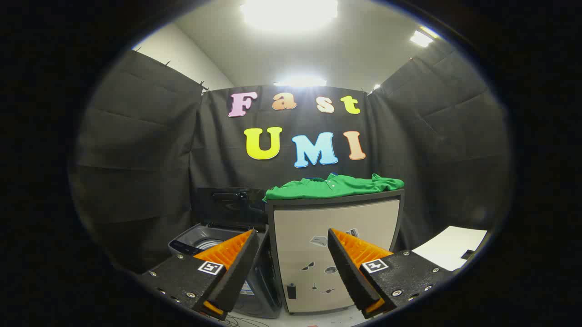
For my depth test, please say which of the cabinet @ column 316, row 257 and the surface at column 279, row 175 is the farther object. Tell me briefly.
Looks like the surface at column 279, row 175.

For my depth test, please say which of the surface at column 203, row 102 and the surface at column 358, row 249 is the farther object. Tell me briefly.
Looks like the surface at column 203, row 102.

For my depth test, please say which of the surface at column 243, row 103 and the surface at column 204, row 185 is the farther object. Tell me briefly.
Looks like the surface at column 243, row 103.

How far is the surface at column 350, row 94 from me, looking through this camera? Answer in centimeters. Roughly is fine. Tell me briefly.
129 cm from the camera.

